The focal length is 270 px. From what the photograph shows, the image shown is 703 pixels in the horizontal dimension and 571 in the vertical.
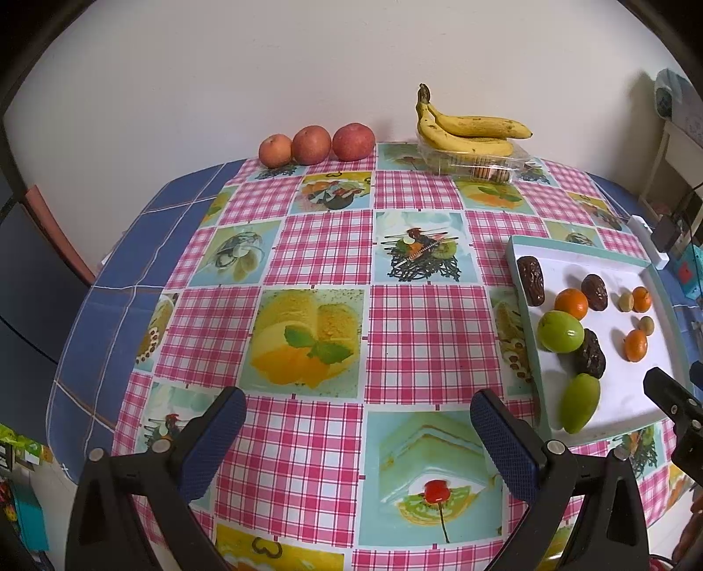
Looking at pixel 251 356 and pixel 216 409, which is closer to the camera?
pixel 216 409

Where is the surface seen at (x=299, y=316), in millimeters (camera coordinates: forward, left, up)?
(273, 58, -8)

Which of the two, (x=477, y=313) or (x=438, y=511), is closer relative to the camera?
(x=438, y=511)

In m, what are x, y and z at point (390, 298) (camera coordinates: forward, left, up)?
(0.275, -0.035, 0.011)

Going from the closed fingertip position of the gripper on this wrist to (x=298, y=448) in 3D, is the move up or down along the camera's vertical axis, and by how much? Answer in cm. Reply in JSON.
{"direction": "down", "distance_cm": 8.2}

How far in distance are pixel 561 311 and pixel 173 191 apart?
778 mm

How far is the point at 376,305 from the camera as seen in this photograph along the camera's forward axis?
10.69 inches

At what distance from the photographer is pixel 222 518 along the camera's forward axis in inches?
6.34

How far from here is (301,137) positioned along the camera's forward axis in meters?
0.419

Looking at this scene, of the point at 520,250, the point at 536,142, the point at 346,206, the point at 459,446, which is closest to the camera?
the point at 459,446

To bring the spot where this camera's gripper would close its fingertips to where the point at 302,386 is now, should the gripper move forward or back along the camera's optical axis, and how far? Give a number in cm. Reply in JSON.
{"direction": "forward", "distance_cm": 10.1}

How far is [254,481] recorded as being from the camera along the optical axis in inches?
7.19

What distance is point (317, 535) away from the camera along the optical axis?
155 millimetres

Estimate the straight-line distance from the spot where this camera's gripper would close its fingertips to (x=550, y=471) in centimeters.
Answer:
9.8

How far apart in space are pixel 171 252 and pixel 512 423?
487mm

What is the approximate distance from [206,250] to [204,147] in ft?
1.243

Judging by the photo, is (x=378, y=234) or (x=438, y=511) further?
(x=378, y=234)

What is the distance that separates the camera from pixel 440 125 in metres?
0.355

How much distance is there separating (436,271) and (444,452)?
0.618 feet

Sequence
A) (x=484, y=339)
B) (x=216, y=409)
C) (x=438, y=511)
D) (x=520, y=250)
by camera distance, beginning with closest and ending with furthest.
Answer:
(x=216, y=409) → (x=438, y=511) → (x=484, y=339) → (x=520, y=250)

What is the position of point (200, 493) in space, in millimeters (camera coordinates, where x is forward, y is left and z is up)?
(60, 49, -58)

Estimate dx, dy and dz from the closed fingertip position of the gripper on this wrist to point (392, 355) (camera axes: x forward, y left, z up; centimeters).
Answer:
(11.0, -3.3, -0.8)

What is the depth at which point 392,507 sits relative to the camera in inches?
6.52

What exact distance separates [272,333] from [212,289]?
117 millimetres

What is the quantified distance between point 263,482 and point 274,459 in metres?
0.024

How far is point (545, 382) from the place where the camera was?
201 mm

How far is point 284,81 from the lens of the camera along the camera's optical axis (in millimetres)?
390
